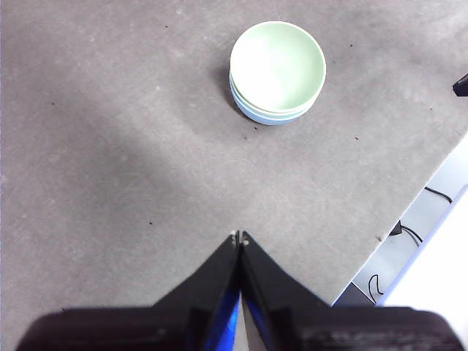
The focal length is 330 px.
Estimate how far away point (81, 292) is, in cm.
42.7
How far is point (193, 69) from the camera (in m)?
0.556
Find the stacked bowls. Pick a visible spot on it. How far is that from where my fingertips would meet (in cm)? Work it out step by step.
Where the fingertips would meet: pixel (239, 243), depth ≈ 13.3 cm
Stacked bowls: pixel (278, 72), depth ≈ 53.4 cm
Ahead = object depth - fingertip depth = 53.4 - 13.3 = 40.1 cm
Right of the fingertips ≈ 6.3 cm
Down from the fingertips ≈ -19.4 cm
Total distance = √(ahead² + right² + down²) = √(40.1² + 6.3² + (-19.4)²) = 45.0 cm
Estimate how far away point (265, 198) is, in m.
0.491
